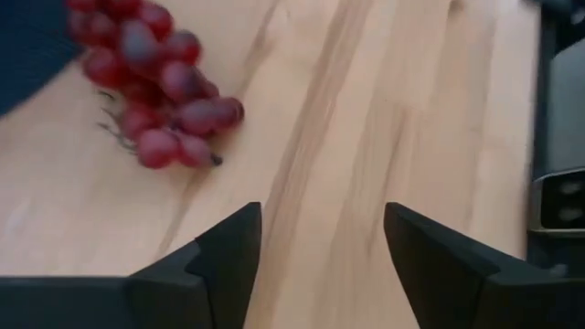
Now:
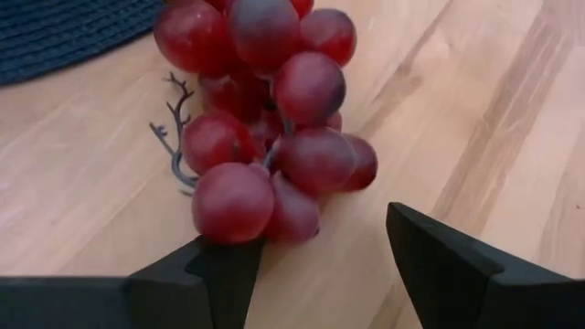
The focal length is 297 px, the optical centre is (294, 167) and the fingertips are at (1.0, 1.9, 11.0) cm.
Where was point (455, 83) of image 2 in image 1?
[296, 43]
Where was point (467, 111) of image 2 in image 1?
[306, 61]
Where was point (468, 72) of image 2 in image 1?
[303, 33]
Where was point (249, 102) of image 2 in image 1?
[152, 95]
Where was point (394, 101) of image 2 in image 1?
[256, 64]
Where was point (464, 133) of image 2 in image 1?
[306, 78]
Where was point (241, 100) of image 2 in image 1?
[147, 95]
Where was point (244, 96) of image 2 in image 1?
[148, 91]
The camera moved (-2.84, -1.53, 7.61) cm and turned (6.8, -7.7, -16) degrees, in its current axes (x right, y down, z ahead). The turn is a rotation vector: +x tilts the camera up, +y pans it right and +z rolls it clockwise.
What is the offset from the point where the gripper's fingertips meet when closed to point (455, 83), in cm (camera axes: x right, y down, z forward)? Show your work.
Same point in image 1: (296, 43)
Lens distortion: small
Corrected for the turn = (296, 43) rotated by (-6.8, 7.7, 16) degrees = (364, 91)
Shift in x = 364 - 455 = -91 px
Pixels from centre = 364 - 294 = 70 px
Depth = (focal length * move right - pixels from centre * move ahead) / shift = (297 * (-2.84) - 70 * 7.61) / (-91) = (-843.48 - 532.7) / (-91) = -1376.18 / (-91) = 15.1 cm
Right of the camera = (x - centre x) * depth / focal length = (455 - 294) * 15.1 / 297 = 8.2 cm
Down from the camera = (y - centre y) * depth / focal length = (83 - 167) * 15.1 / 297 = -4.3 cm
From the fingertips = (right, down, depth) - fingertips = (8.2, -4.3, 15.1) - (1.0, 1.9, 11.0) = (7.2, -6.2, 4.1) cm
Between the fingers? no
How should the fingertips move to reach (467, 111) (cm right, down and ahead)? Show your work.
Same point in image 1: (306, 61)
Lens distortion: small
Corrected for the turn = (306, 61) rotated by (-6.8, 7.7, 16) degrees = (369, 110)
Shift in x = 369 - 467 = -98 px
Pixels from centre = 369 - 294 = 75 px
Depth = (focal length * move right - pixels from centre * move ahead) / shift = (297 * (-2.84) - 75 * 7.61) / (-98) = (-843.48 - 570.75) / (-98) = -1414.23 / (-98) = 14.4 cm
Right of the camera = (x - centre x) * depth / focal length = (467 - 294) * 14.4 / 297 = 8.4 cm
Down from the camera = (y - centre y) * depth / focal length = (111 - 167) * 14.4 / 297 = -2.7 cm
From the fingertips = (right, down, depth) - fingertips = (8.4, -2.7, 14.4) - (1.0, 1.9, 11.0) = (7.4, -4.6, 3.4) cm
Between the fingers? no
